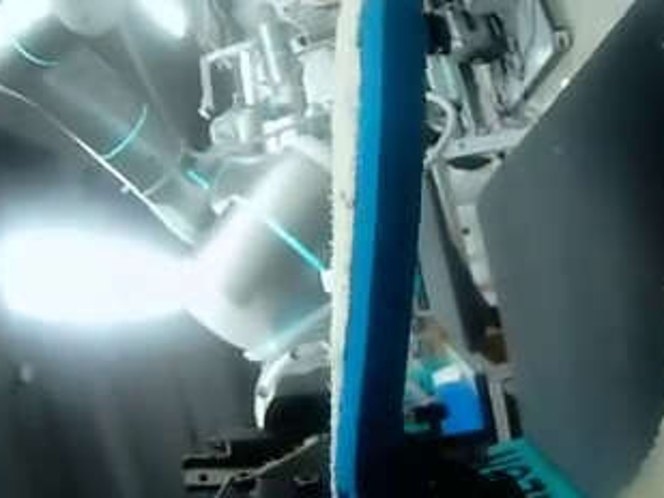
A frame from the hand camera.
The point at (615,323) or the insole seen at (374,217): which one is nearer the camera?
the insole seen at (374,217)
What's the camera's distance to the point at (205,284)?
about 36.7 cm
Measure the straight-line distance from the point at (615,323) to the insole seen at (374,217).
about 32.7 cm
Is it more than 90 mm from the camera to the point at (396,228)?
no
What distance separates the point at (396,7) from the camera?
about 5.5 cm
